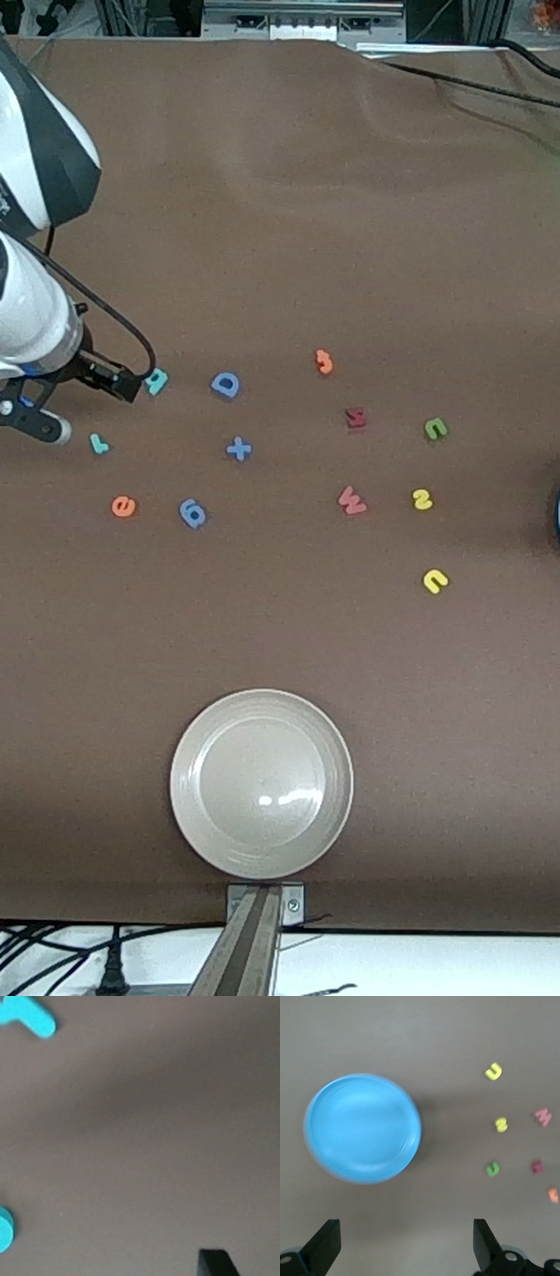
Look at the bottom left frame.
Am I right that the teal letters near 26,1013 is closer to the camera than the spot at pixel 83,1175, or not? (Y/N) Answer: Y
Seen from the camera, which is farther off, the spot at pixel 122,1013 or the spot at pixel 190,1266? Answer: the spot at pixel 190,1266
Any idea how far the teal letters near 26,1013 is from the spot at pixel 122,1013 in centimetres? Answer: 4.2 centimetres
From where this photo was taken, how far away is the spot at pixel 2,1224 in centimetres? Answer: 27.3 centimetres
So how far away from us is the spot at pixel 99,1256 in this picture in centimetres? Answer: 30.0 centimetres
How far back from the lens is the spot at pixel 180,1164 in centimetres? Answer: 28.1 centimetres
